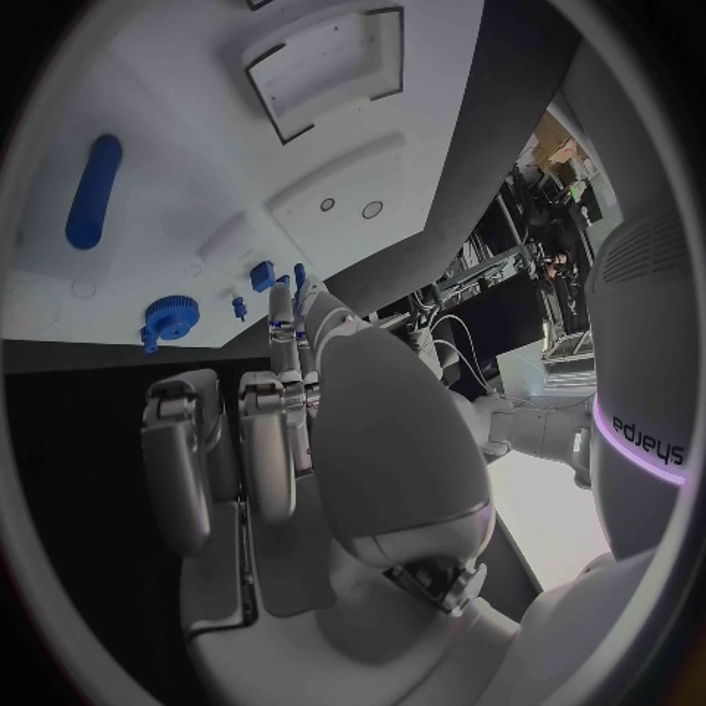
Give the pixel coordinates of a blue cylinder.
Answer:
(93, 193)

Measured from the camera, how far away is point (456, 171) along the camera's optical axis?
0.17 m

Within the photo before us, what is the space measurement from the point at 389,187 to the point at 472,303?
1.28m

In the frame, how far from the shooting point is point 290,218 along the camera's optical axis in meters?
0.14

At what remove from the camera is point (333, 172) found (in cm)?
12.1

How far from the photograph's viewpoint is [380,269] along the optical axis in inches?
13.90

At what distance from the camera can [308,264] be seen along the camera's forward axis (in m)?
0.22

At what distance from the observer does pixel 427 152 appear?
5.11 inches

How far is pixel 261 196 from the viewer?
0.12 meters

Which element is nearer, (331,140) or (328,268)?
(331,140)

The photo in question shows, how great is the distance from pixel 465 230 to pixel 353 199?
0.30 meters

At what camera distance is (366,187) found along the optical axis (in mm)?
147

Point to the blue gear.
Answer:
(169, 315)

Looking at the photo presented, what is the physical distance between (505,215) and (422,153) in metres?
1.27

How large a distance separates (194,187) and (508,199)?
1.45 metres

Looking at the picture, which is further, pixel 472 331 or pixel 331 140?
pixel 472 331

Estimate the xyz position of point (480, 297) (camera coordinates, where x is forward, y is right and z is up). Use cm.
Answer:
(110.6, 86.9, 28.8)

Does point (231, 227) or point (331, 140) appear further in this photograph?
point (231, 227)

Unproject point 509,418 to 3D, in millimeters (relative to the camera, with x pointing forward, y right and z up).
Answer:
(362, 381, -125)
